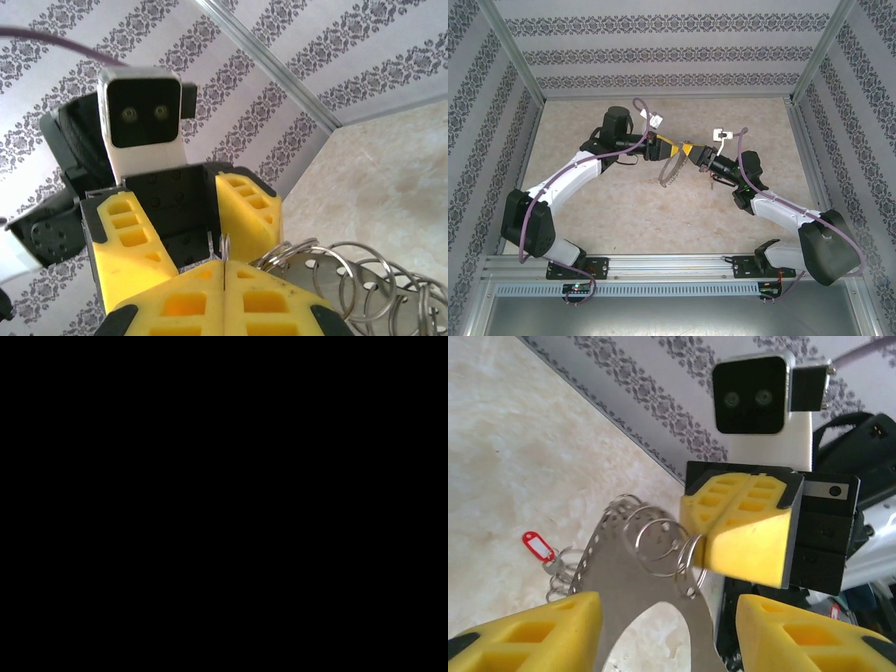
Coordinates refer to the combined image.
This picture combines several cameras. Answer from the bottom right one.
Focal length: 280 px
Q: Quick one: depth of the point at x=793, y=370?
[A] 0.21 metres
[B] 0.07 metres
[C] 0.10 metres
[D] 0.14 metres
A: D
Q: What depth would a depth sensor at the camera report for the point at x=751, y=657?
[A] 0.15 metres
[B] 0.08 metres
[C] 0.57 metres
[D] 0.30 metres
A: B
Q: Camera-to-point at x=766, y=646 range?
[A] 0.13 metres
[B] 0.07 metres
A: B
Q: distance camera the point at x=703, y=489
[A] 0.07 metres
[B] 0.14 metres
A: B
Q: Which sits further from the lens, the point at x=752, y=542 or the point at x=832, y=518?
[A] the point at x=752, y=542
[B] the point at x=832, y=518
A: B
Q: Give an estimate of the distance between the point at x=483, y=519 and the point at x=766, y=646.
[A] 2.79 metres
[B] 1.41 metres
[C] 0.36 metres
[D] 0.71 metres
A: C
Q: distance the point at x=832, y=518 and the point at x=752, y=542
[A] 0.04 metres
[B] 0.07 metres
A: B
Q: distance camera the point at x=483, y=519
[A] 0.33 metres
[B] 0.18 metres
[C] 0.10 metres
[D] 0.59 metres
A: A
